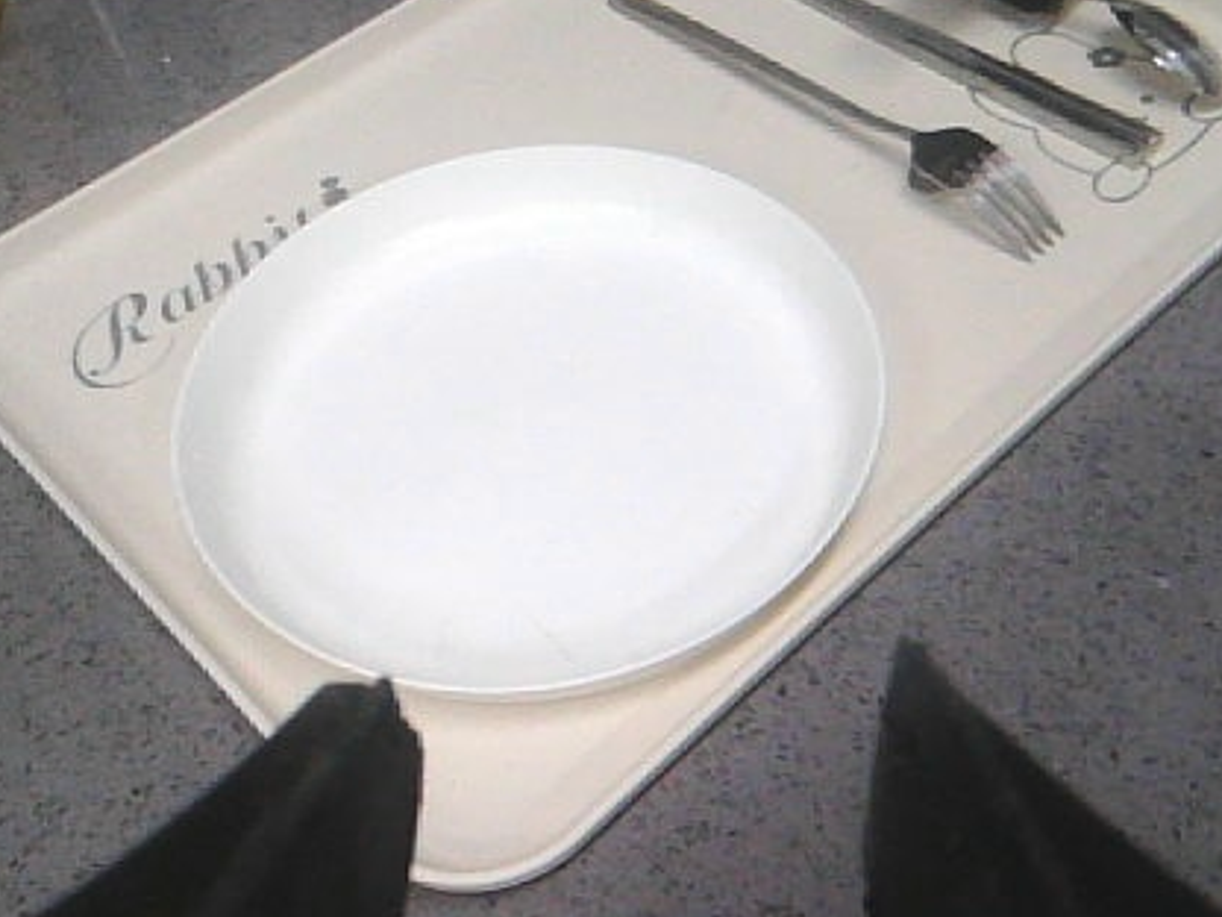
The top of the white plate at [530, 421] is two centimetres above the work surface.
